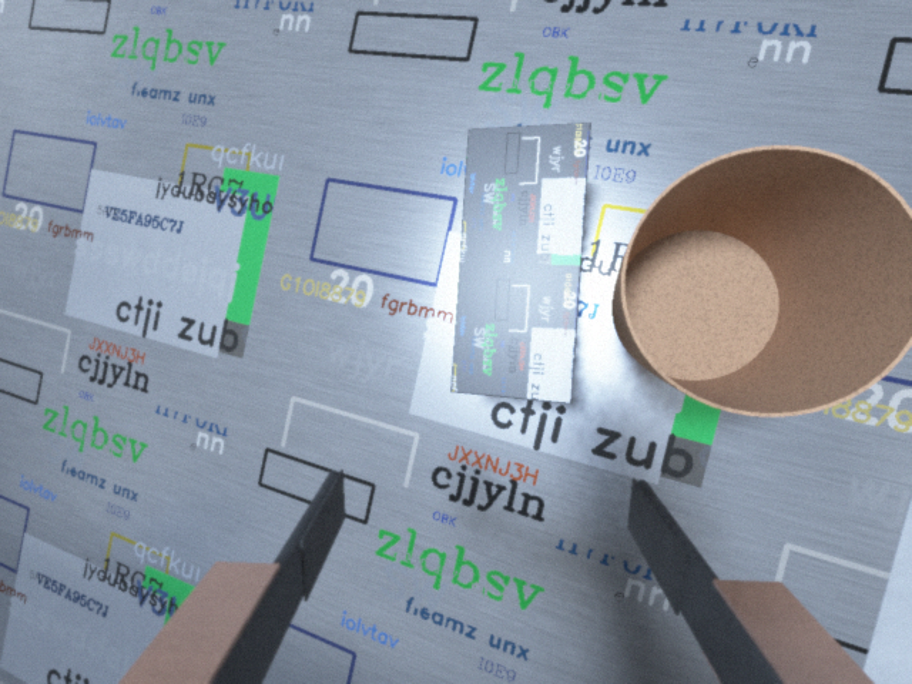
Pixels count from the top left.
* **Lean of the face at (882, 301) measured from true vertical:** 2°
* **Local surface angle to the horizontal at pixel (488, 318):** 0°
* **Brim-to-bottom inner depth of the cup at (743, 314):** 0.093 metres
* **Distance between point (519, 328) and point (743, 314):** 0.129 metres
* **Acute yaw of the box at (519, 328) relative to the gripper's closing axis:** 87°
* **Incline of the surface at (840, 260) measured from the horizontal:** 87°
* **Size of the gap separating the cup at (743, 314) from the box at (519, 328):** 0.015 metres
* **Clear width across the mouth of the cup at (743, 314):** 0.092 metres
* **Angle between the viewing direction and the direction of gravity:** 14°
